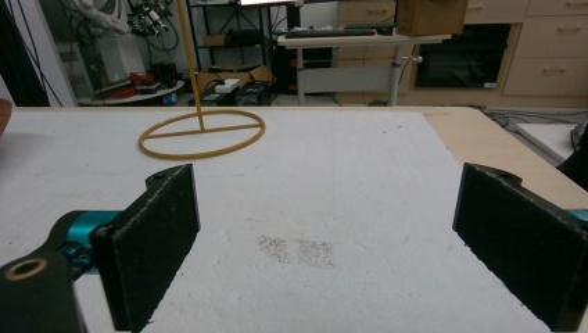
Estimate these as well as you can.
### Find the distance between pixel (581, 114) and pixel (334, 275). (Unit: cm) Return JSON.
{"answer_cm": 322}

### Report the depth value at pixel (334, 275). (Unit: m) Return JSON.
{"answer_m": 0.19}

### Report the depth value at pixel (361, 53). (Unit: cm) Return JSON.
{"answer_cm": 258}

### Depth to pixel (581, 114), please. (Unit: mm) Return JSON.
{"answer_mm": 2400}

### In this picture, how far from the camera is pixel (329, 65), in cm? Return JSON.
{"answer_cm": 272}

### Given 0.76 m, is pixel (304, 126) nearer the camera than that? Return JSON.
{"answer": true}

